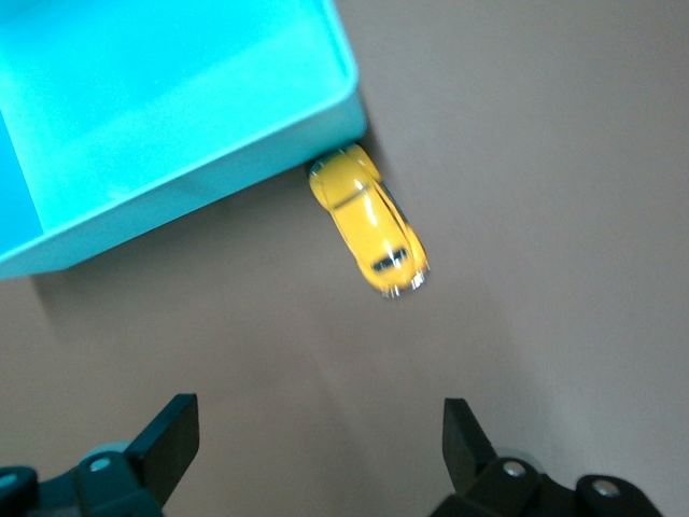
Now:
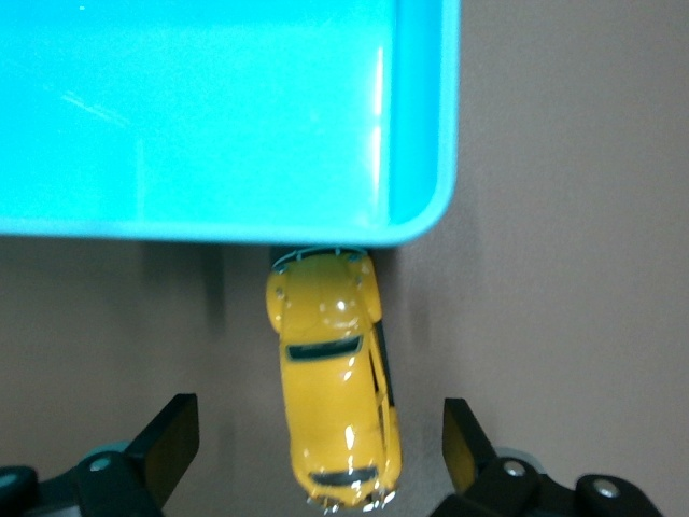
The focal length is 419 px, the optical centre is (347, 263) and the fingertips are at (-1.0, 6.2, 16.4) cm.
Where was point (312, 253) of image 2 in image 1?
[328, 158]
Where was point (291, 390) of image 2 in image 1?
[342, 224]
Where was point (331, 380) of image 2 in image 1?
[359, 213]
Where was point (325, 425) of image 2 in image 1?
[367, 229]
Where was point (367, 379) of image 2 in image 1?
[380, 202]
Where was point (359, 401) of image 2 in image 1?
[379, 211]
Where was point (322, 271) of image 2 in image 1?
[336, 162]
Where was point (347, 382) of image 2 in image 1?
[368, 211]
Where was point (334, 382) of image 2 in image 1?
[361, 214]
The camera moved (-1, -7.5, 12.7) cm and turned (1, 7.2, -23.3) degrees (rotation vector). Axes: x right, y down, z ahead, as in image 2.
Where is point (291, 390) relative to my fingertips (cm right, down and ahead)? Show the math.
Same point in image 1: (342, 224)
Lens distortion: small
Without the rotation = (342, 224) rotated by (-1, -7.2, 23.3) degrees = (305, 222)
Parallax in y = 222 - 390 = -168 px
Pixels from centre = 222 - 263 = -41 px
Depth = (focal length * move down - pixels from centre * move ahead) / parallax = (419 * (-7.5) - (-41) * 12.7) / (-168) = (-3142.5 - (-520.7)) / (-168) = -2621.8 / (-168) = 15.6 cm
Right of the camera = (x - centre x) * depth / focal length = (291 - 347) * 15.6 / 419 = -2.1 cm
Down from the camera = (y - centre y) * depth / focal length = (390 - 263) * 15.6 / 419 = 4.7 cm
From the fingertips = (right, down, depth) - fingertips = (-2.1, 4.7, 15.6) - (-1.0, 6.2, 16.4) = (-1.1, -1.5, -0.8) cm
Would closing now pinch that exact spot? maybe
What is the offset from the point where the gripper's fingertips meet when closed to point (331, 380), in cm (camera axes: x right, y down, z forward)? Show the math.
Same point in image 1: (359, 213)
Lens distortion: small
Without the rotation = (359, 213) rotated by (-1, -7.2, 23.3) degrees = (325, 218)
Parallax in y = 218 - 380 = -162 px
Pixels from centre = 218 - 263 = -45 px
Depth = (focal length * move down - pixels from centre * move ahead) / parallax = (419 * (-7.5) - (-45) * 12.7) / (-162) = (-3142.5 - (-571.5)) / (-162) = -2571 / (-162) = 15.9 cm
Right of the camera = (x - centre x) * depth / focal length = (331 - 347) * 15.9 / 419 = -0.6 cm
Down from the camera = (y - centre y) * depth / focal length = (380 - 263) * 15.9 / 419 = 4.4 cm
From the fingertips = (right, down, depth) - fingertips = (-0.6, 4.4, 15.9) - (-1.0, 6.2, 16.4) = (0.4, -1.8, -0.5) cm
Would closing now pinch that exact spot? maybe
